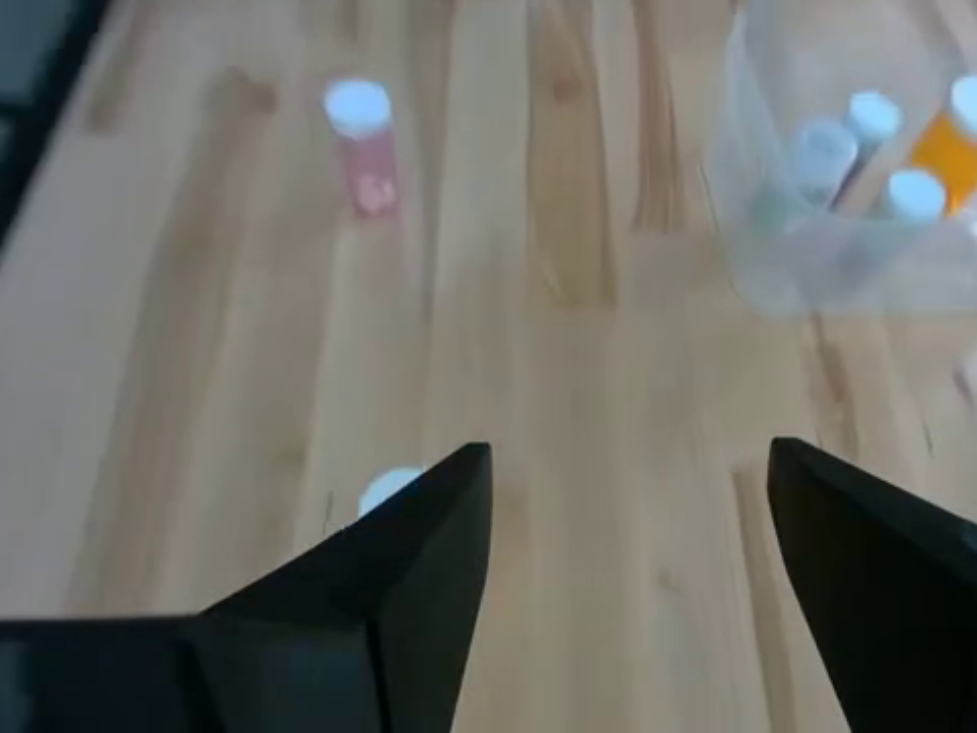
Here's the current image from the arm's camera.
Q: In standard image coordinates, is the x value of the cap located at (914,190) greater than half the image width?
A: Yes.
Q: In the camera view, does sliding the cap located at (914,190) toward the pink bottle located at (357,104) mean moving it left or right?
A: Left.
Q: If the gripper's lateral error is its position minus the pink bottle located at (357,104)'s, with rightward positive in the camera view, is that error negative or positive?
A: Positive.
